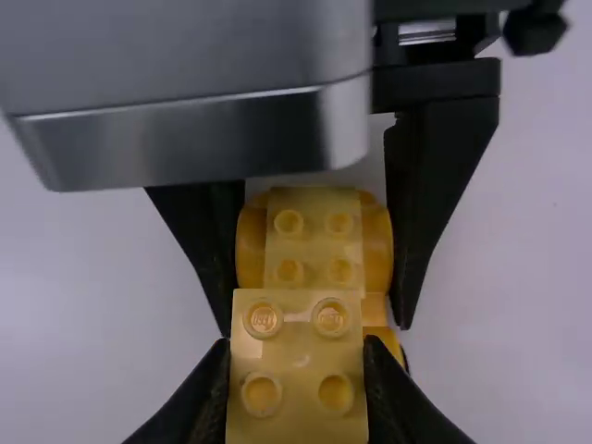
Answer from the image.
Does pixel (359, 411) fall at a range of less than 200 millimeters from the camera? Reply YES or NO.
YES.

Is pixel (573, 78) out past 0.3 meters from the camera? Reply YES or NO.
NO.

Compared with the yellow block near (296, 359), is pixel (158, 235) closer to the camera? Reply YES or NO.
NO.

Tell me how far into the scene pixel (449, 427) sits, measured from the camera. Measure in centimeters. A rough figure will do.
5 centimeters.

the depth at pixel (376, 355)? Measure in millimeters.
80 millimeters.

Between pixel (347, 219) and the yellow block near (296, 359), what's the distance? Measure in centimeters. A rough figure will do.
4 centimeters.

